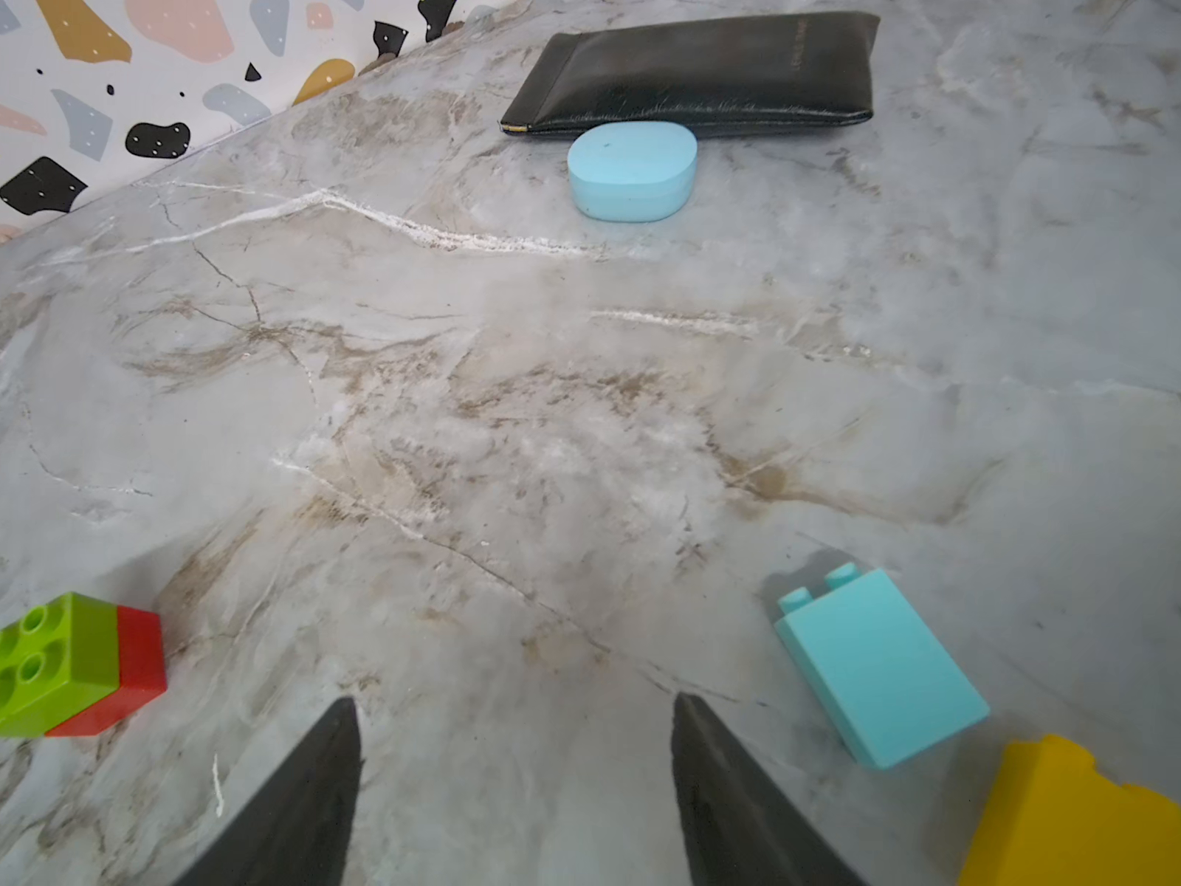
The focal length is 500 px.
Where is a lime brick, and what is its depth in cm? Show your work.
Location: (49, 659)
Edge pixels: (18, 621), (73, 716)
Size in pixels = √((73 - 18)² + (716 - 621)²) = 110 px
Actual size ≈ 3.5 cm
Distance from the camera = focal length · actual size / size in pixels = 500 · 3.5 / 110 = 15.9 cm
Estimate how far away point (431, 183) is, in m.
0.29
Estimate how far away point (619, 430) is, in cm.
19.8
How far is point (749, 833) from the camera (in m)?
0.07
